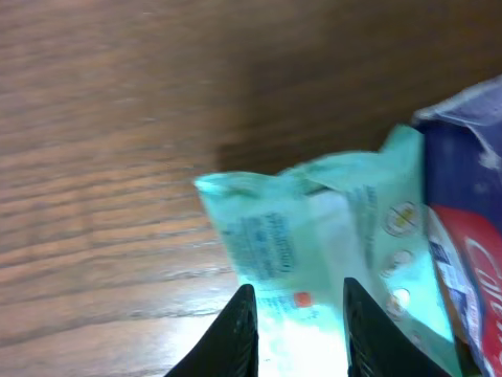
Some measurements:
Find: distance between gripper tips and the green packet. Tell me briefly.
1.2in in a straight line.
